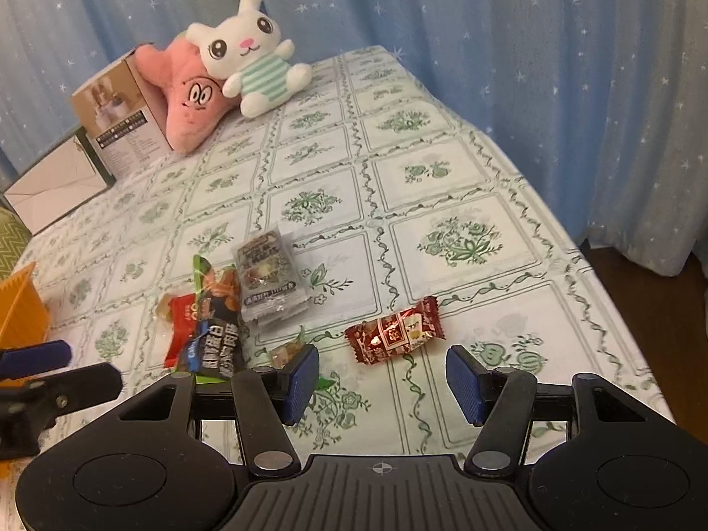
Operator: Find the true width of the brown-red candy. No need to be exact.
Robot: 2 cm
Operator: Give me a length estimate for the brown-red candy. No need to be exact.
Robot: 5 cm
